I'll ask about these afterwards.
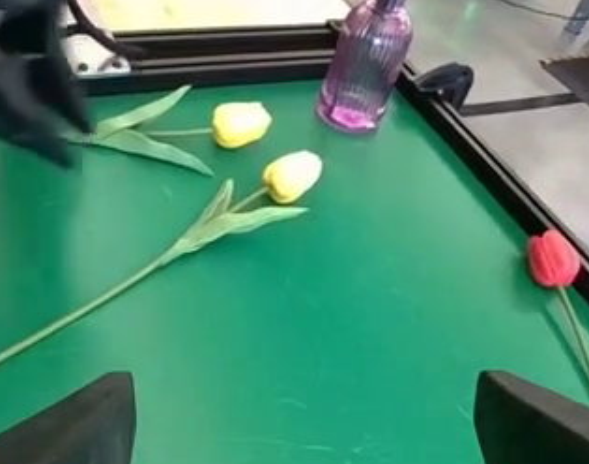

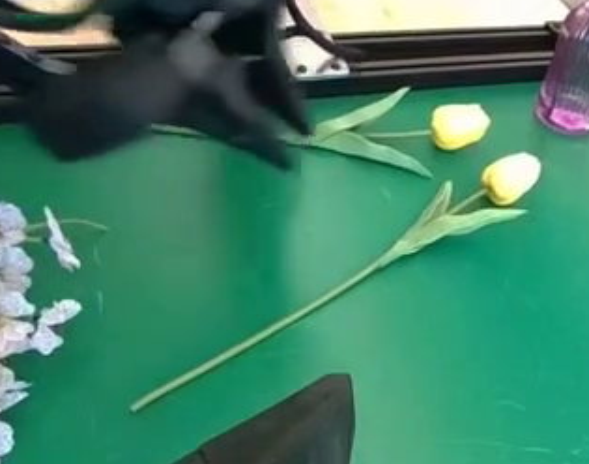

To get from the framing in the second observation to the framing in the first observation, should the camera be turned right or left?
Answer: right
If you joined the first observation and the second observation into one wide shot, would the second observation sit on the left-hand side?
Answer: yes
